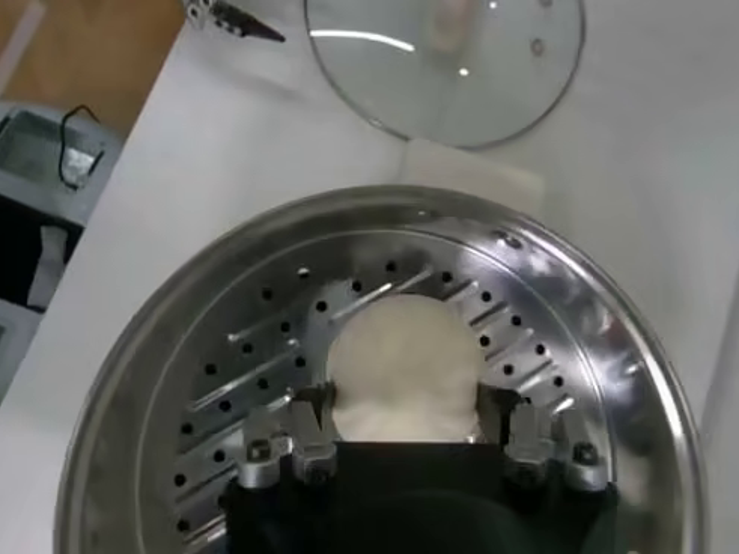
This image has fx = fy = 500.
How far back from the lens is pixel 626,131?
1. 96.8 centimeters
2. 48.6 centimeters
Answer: 2
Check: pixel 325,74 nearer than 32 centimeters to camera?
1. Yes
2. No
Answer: 2
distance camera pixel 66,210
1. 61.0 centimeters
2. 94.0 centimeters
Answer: 2
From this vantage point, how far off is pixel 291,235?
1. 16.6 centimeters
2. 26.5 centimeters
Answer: 2
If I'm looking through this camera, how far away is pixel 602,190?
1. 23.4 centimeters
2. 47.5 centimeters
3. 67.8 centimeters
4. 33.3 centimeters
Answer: 2
